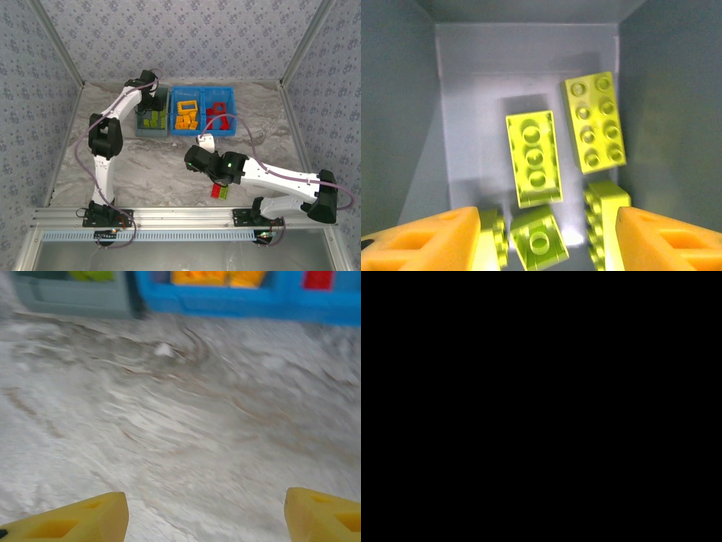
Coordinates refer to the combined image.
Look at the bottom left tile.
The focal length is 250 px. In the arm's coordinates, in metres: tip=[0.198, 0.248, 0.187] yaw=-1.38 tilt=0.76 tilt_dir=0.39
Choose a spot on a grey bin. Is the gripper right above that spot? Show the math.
Grey bin: pixel (69, 287)
Going straight down, the gripper lands at: (236, 490)
Offset right in the image ≈ -0.173 m
Offset up in the image ≈ 0.225 m
Image right, in the arm's axes = (cos(yaw), sin(yaw)) = (cos(-1.38), sin(-1.38)) = (0.190, -0.982)
Image up, in the arm's axes = (-sin(yaw), cos(yaw)) = (0.982, 0.190)
Move = offset right * image right + offset up * image up = -0.173 * (0.190, -0.982) + 0.225 * (0.982, 0.190) = (0.188, 0.213) m
Target = tip + move = (0.198, 0.248) + (0.188, 0.213) = (0.386, 0.461) m
Length of the move = sqrt(0.188^2 + 0.213^2) = 0.284 m
Lined up (within 0.02 m)? 0.284 >= 0.02, so no
